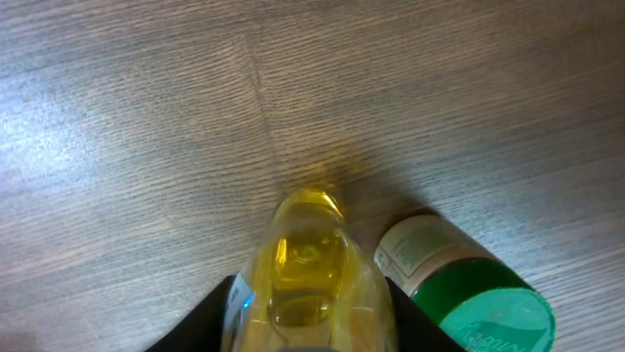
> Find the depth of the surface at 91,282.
20 cm
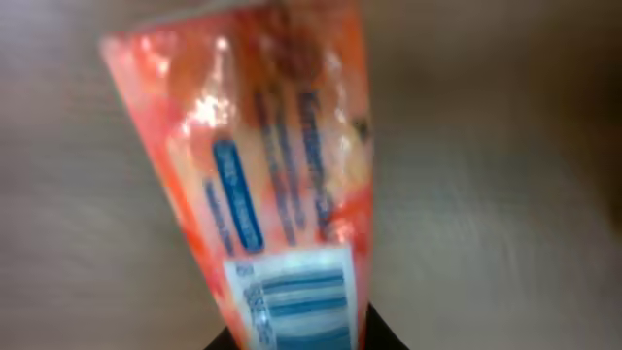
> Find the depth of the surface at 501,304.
13 cm
